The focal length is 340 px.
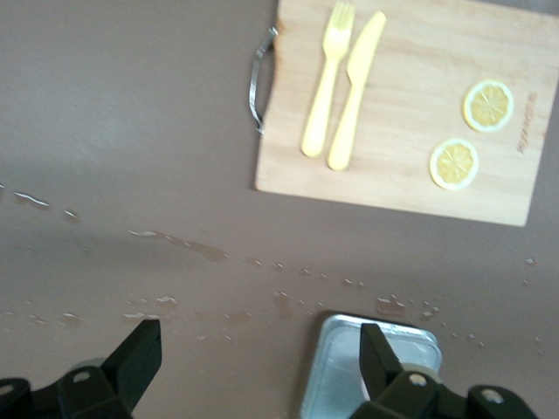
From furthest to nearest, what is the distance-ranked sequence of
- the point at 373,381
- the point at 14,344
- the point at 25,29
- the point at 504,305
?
1. the point at 504,305
2. the point at 14,344
3. the point at 25,29
4. the point at 373,381

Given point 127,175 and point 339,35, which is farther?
point 127,175

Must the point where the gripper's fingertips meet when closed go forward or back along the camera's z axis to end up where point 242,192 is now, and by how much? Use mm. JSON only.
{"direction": "forward", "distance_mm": 228}

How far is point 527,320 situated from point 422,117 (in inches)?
12.17

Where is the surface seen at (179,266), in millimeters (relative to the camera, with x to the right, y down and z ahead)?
(-121, 63, 398)

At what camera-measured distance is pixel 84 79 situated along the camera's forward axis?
36.1cm

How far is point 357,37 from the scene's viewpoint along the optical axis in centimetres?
36.0

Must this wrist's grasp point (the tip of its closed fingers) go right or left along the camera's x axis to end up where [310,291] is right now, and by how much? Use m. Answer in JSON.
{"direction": "right", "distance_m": 0.045}

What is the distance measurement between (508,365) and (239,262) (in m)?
0.389

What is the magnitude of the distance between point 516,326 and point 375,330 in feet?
1.389

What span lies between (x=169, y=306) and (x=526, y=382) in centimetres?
48.6

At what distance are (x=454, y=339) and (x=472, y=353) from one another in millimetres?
34

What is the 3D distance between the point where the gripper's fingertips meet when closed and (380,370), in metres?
0.065

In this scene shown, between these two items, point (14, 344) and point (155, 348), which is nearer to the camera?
point (155, 348)

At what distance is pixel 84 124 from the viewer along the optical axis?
367mm

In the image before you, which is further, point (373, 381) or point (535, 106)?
point (535, 106)

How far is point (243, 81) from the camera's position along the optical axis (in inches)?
14.75

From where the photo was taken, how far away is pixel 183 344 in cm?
41.1

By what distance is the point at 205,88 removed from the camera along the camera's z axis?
37.2 centimetres

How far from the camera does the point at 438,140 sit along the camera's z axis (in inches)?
15.34

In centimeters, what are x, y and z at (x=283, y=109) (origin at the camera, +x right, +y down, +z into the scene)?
(0.1, -11.3, 36.7)

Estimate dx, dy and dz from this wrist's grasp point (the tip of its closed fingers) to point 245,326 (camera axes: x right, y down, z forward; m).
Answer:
(-0.034, 0.077, 0.251)

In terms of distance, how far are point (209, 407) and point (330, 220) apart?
0.923 ft

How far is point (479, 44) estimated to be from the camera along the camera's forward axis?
37.8 cm

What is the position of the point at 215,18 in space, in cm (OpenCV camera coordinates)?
(-7.2, -21.0, 36.3)

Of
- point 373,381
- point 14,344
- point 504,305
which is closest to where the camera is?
point 373,381

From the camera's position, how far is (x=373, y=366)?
5.00 inches
